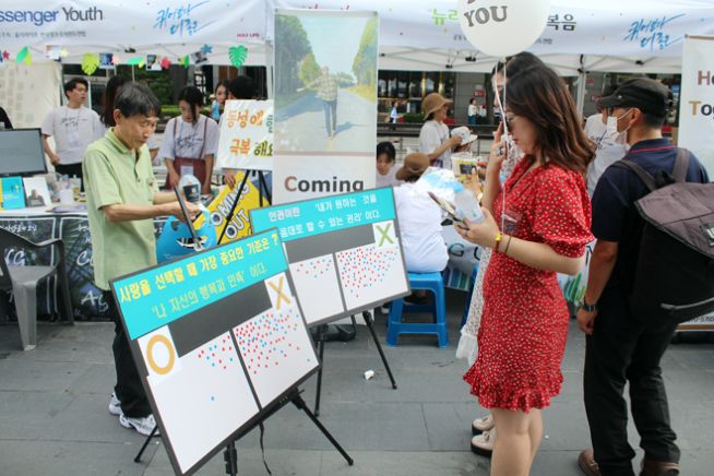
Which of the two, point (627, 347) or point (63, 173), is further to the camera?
point (63, 173)

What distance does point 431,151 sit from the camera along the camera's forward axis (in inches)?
278

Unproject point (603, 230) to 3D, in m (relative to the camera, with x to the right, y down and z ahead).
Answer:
(0.96, -0.03, 2.38)

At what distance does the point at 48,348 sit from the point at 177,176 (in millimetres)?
2522

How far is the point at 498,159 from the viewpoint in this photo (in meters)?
2.46

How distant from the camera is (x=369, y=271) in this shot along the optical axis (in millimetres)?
3570

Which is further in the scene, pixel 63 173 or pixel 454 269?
pixel 63 173

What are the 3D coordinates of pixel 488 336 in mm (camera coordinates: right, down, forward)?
(465, 349, 2160)

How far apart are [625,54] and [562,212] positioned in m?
3.92

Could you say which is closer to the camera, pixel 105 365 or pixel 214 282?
pixel 214 282

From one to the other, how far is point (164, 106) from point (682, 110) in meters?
24.3

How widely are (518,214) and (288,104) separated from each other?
248 centimetres

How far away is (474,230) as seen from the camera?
6.57ft

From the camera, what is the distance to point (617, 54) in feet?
17.1

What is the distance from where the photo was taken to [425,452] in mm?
3018

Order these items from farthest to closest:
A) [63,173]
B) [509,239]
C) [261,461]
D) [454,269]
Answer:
[63,173]
[454,269]
[261,461]
[509,239]

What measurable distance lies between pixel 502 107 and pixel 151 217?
172 cm

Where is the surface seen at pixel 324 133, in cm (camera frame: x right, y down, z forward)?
(-22, -71, 418)

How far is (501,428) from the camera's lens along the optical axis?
2160 mm

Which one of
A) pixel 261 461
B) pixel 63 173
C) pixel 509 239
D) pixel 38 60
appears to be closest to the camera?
pixel 509 239

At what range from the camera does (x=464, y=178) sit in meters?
3.19

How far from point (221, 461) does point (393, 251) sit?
59.9 inches

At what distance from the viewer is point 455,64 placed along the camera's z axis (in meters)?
9.00
